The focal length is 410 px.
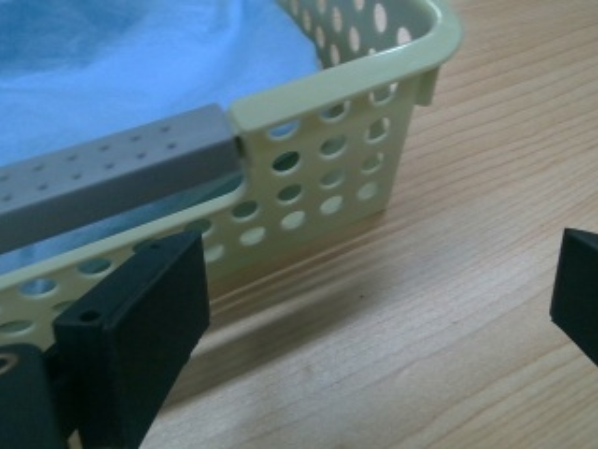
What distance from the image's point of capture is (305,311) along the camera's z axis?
0.150 metres

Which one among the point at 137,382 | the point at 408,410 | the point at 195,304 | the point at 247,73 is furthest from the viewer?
the point at 247,73

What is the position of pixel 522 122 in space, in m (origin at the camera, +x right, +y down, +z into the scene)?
(0.113, -0.052, 0.195)

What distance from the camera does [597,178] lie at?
173 mm

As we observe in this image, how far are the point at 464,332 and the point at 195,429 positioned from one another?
0.096m

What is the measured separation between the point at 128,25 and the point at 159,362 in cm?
16.6

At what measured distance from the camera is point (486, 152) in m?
0.186

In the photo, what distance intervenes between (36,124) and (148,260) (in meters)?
0.106

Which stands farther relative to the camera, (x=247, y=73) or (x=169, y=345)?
(x=247, y=73)

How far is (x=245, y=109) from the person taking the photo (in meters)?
0.087

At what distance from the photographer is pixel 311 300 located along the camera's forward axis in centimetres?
15.2

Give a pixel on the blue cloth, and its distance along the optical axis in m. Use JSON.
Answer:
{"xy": [111, 64], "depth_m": 0.180}

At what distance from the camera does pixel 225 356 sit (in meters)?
0.144

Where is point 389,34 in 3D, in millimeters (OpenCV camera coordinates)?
(29, -61, 127)

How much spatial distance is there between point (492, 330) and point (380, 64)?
102mm

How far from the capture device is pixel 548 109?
19.9 centimetres

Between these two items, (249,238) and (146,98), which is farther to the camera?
(146,98)

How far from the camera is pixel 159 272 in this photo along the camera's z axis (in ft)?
0.249
